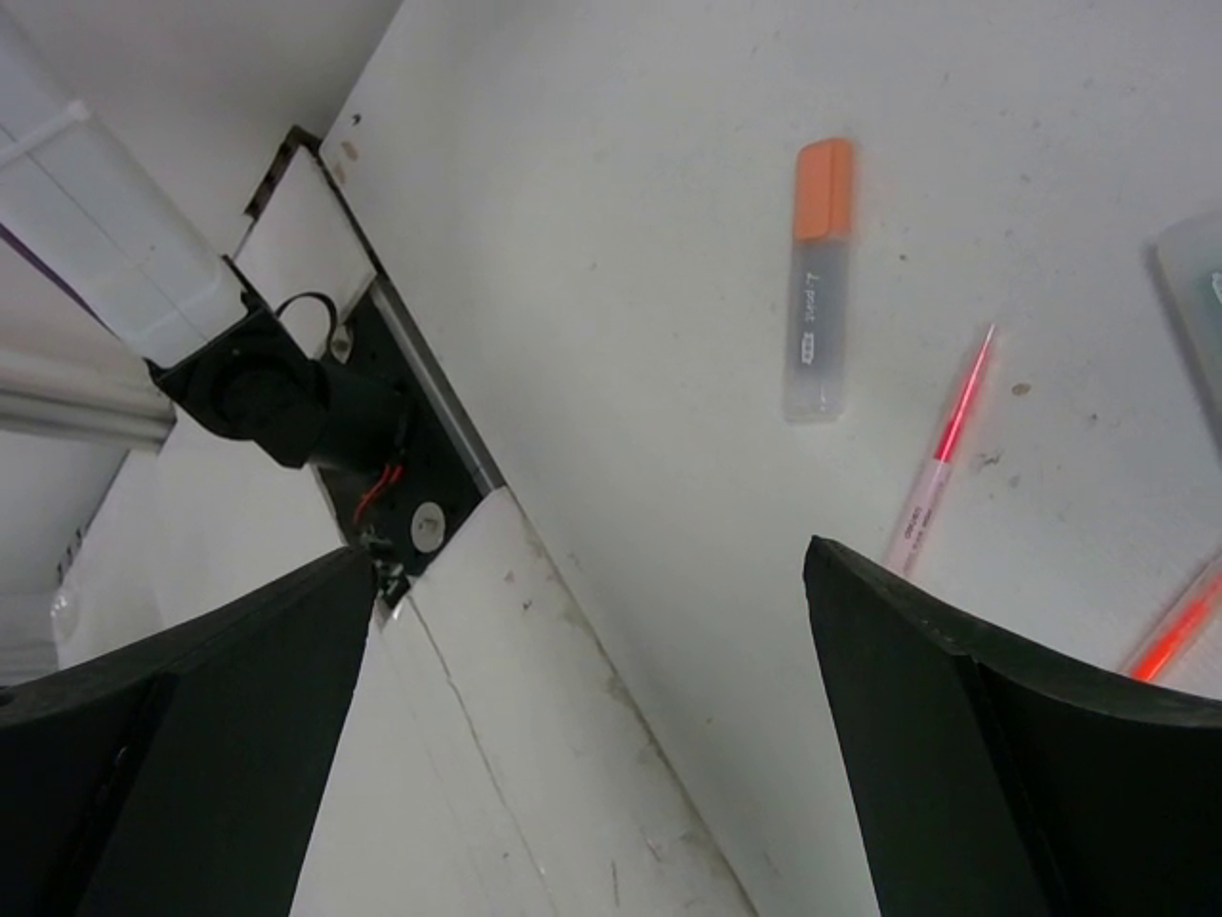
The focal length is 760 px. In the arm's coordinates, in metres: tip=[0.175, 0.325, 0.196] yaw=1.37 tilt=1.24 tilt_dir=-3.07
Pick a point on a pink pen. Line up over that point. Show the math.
Pink pen: pixel (927, 491)
Going straight down, the gripper lands at: (885, 609)
Offset right in the image ≈ 0.021 m
Offset up in the image ≈ 0.040 m
Image right, in the arm's axes = (cos(yaw), sin(yaw)) = (cos(1.37), sin(1.37)) = (0.199, 0.980)
Image up, in the arm's axes = (-sin(yaw), cos(yaw)) = (-0.980, 0.199)
Move = offset right · image right + offset up · image up = 0.021 · (0.199, 0.980) + 0.040 · (-0.980, 0.199) = (-0.035, 0.029) m
Target = tip + move = (0.175, 0.325) + (-0.035, 0.029) = (0.140, 0.354) m
Distance to move = √((-0.035)² + 0.029²) = 0.045 m
Lined up before moving (within 0.02 m)? 0.045 ≥ 0.02, so no
